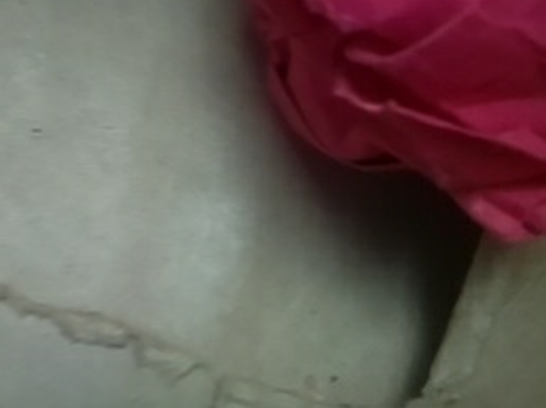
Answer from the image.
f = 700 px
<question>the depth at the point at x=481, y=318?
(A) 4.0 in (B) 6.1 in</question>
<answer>A</answer>
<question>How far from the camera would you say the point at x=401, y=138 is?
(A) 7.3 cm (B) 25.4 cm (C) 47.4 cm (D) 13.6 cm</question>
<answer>A</answer>
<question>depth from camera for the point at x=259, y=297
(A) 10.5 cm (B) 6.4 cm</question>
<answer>A</answer>
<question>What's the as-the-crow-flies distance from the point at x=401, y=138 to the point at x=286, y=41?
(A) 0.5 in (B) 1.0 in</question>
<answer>B</answer>
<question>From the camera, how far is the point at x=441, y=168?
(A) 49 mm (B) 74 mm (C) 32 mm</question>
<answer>B</answer>
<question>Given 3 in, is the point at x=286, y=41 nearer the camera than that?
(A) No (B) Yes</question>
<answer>A</answer>
